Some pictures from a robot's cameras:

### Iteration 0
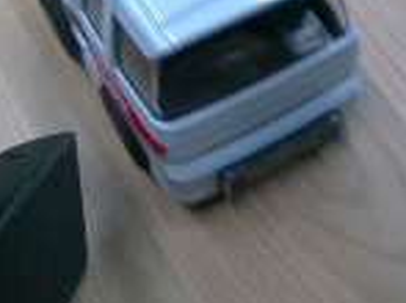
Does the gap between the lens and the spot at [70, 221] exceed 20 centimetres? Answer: No.
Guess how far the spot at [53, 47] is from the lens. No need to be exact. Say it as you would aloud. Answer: Thirteen centimetres.
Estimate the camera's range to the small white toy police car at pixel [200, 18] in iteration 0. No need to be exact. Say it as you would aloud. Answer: Eight centimetres.

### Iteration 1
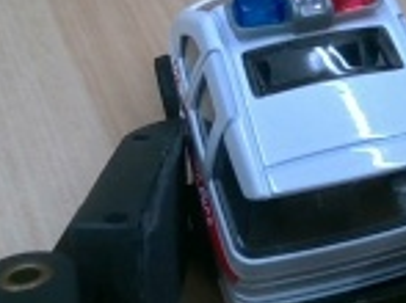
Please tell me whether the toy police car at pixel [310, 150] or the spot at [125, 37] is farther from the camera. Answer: The spot at [125, 37].

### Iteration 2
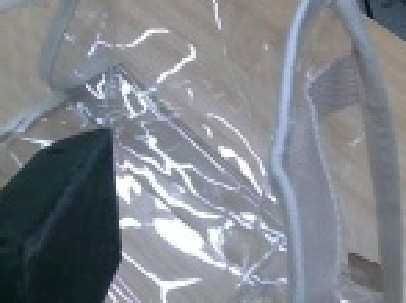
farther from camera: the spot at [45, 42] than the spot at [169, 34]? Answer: No.
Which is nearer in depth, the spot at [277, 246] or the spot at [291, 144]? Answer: The spot at [291, 144].
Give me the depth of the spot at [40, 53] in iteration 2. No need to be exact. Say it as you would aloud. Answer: Forty centimetres.
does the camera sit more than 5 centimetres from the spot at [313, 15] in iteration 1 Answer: Yes.

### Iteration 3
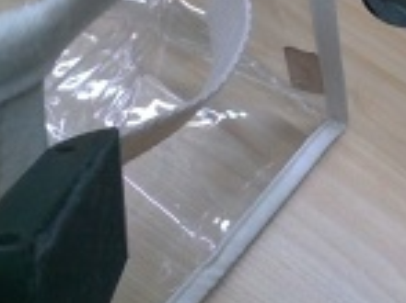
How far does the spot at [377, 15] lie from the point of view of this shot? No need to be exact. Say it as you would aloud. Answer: Thirty-seven centimetres.
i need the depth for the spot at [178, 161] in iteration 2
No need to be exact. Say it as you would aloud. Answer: Thirty-eight centimetres.
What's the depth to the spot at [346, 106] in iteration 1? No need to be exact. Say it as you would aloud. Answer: Eight centimetres.
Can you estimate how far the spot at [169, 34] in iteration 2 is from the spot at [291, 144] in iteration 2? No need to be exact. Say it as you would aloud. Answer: Twenty-eight centimetres.
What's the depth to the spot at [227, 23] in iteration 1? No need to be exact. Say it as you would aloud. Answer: Eight centimetres.
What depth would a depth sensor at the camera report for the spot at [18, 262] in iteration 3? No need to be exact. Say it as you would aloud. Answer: Seven centimetres.
